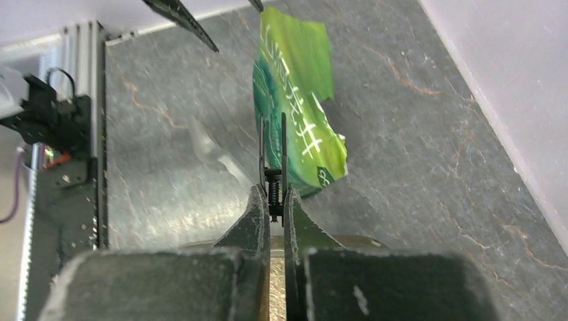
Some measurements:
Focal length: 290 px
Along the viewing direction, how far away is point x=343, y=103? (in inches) 21.8
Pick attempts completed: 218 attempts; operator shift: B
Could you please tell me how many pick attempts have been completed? 218 attempts.
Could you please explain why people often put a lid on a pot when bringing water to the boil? A lid traps heat and steam, so the water boils sooner and uses less energy.
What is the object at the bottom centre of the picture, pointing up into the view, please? A dark robot gripper.
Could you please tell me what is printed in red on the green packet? The printing on the green packet is actually white, not red.
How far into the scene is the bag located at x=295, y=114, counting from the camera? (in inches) 13.5
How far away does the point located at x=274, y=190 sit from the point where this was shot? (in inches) 5.7
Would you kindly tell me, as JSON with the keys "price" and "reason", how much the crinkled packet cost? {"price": null, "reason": "The price can't be told from the photo."}
